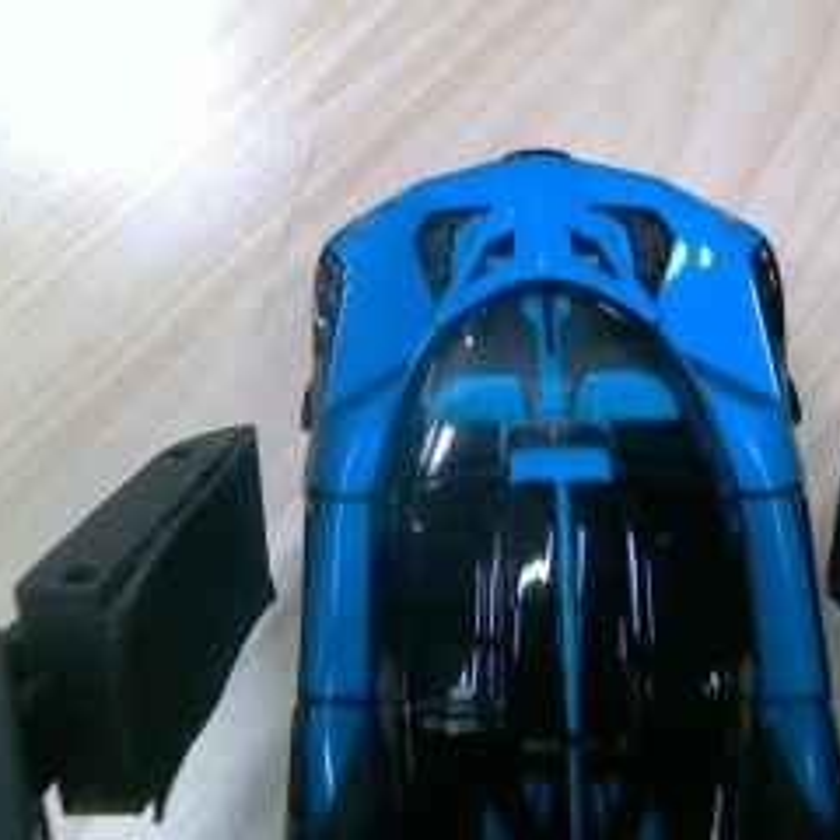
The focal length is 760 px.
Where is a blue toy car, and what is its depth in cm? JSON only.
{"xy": [561, 680], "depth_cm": 6.9}
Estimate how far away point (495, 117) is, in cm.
15.1
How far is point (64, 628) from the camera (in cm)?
6.1
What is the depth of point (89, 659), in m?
0.062
